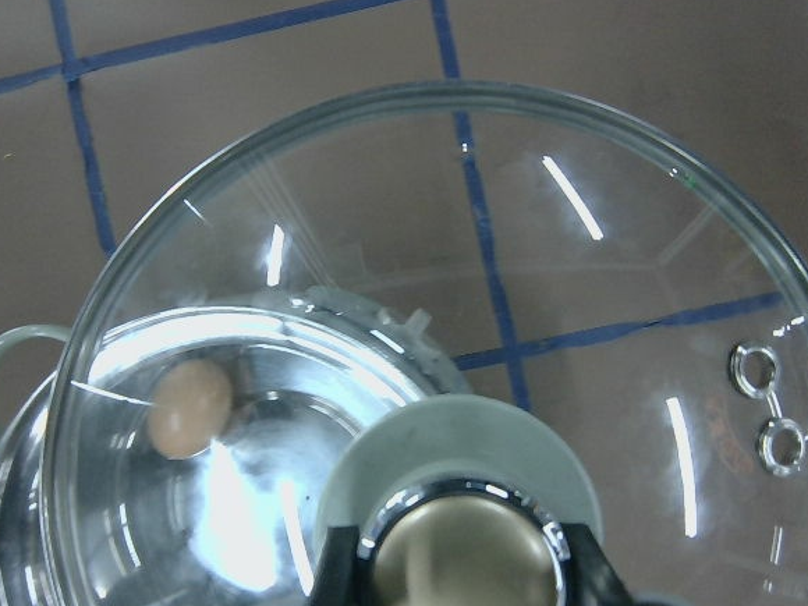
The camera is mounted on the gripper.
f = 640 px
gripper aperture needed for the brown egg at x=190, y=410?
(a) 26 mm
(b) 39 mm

(b) 39 mm

